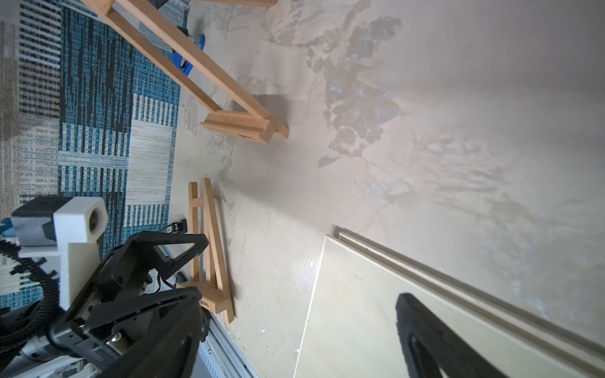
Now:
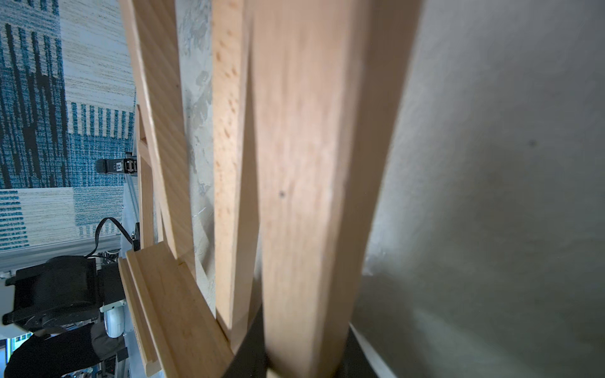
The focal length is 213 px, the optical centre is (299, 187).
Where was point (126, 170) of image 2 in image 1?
[174, 230]
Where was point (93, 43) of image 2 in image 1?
[144, 167]
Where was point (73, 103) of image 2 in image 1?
[129, 205]
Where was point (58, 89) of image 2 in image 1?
[122, 198]
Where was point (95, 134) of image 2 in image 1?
[140, 224]
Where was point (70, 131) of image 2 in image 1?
[124, 226]
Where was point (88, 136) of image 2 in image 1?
[135, 227]
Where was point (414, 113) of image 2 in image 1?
[287, 143]
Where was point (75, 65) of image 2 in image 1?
[133, 182]
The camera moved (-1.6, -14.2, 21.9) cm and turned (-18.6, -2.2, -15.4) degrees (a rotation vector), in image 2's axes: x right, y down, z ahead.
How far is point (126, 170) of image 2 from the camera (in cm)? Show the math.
Match in image 1: (174, 230)
Lens distortion: small
Without the rotation = (174, 230) rotated by (18.6, 2.2, 15.4) degrees = (186, 127)
Disparity in x = 186 - 126 = 60 px
Pixels from centre = 186 - 299 = -113 px
Depth = (focal length · move right - pixels from centre · move ahead) / disparity = (213 · (-1.6) - (-113) · 21.9) / 60 = (-340.8 - (-2474.7)) / 60 = 2133.9 / 60 = 35.6 cm
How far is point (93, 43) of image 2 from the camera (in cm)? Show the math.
Match in image 1: (144, 167)
Lens distortion: small, but non-square pixels can throw off triangulation
Depth by eye ≈ 40.4 cm
